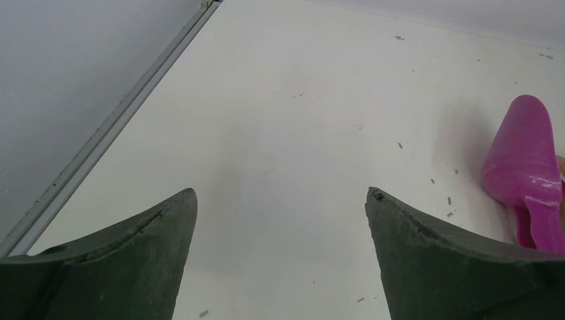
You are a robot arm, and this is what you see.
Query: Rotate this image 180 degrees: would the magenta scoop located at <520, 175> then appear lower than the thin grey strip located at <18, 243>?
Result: yes
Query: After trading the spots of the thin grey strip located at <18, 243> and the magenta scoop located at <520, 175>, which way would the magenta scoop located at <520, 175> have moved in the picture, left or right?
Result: left
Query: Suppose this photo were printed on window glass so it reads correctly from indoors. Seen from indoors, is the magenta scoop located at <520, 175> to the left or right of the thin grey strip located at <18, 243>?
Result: right
